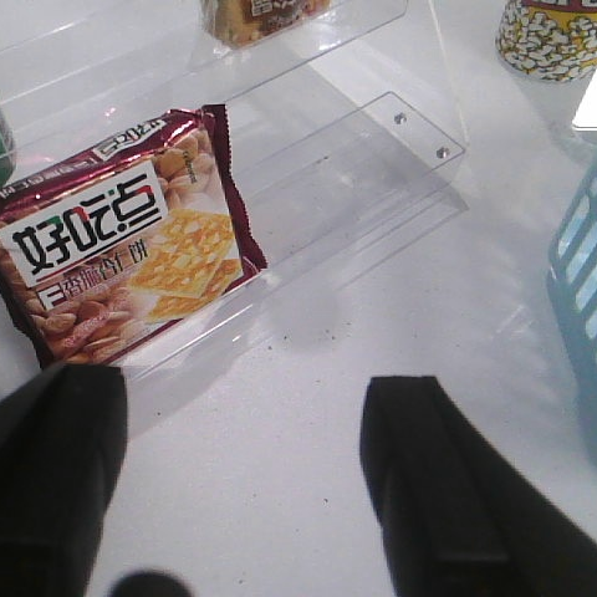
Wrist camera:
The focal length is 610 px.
To put a marker next to the dark red snack packet at 121,239 on the side nearest the popcorn cup, should it go on the right or left of the dark red snack packet at 121,239 in the photo?

right

Would a person facing the camera see the dark red snack packet at 121,239 to the left of the popcorn cup?

no

Pulled directly away from the camera, would the popcorn cup lead the way ahead of the dark red snack packet at 121,239?

yes

Reading the picture as a north-up map, is the dark red snack packet at 121,239 further south than the popcorn cup?

yes

